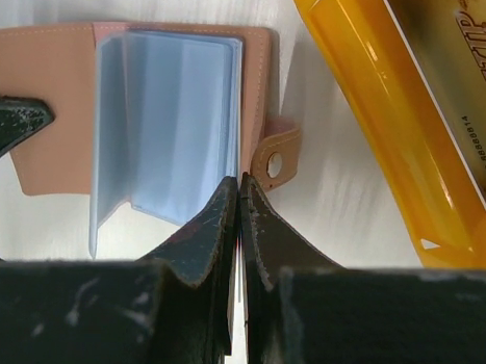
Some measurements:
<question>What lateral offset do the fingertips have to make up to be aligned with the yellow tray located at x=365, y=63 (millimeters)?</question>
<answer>Looks like 39 millimeters to the right.</answer>
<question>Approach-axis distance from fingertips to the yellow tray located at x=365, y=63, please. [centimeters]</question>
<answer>Estimated 1.5 centimeters.</answer>
